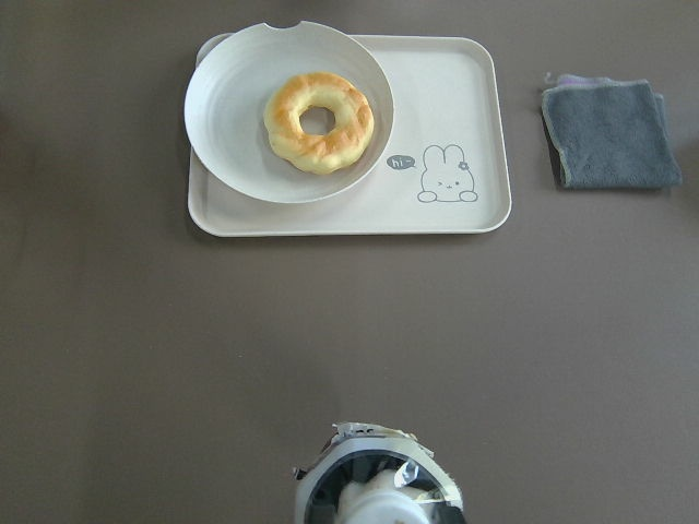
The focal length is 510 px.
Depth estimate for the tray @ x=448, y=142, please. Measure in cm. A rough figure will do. 52 centimeters
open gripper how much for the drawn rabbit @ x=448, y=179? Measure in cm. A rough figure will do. 5 centimeters
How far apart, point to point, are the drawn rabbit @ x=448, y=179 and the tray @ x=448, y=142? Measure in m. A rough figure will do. 0.04 meters
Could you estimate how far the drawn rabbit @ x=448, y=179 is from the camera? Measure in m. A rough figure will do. 0.51 meters
